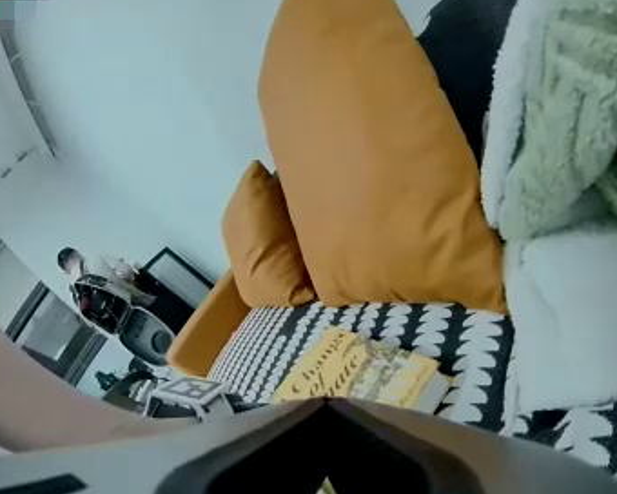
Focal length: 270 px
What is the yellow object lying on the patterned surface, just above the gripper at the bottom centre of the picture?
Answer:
It is a book with a yellow cover.
The book located at 360,373 is how far from the point at 240,95 (centimetres)?
Answer:
Approx. 68.2 centimetres
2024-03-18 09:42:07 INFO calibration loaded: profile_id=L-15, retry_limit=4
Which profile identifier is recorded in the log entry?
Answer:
L-15
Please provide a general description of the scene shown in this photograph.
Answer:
The photograph shows a tilted view of a seat with a black-and-white patterned cover, on which there are orange cushions, a yellow book and soft pale textiles. A person stands in the background to the left, near a dark chair. Part of the gripper is visible along the bottom edge.
Tell me if the book located at 360,373 is nearer to the camera than 50 centimetres.
Answer:
Yes
I'm wondering how far the point at 534,360 is from the point at 383,148. Report lengths in centimetres.
Answer:
Approx. 22.9 centimetres
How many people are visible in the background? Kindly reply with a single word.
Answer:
One
Find the distance between the point at 565,309 and the camera. Report lengths in centimetres.
Answer:
Approx. 13.7 centimetres
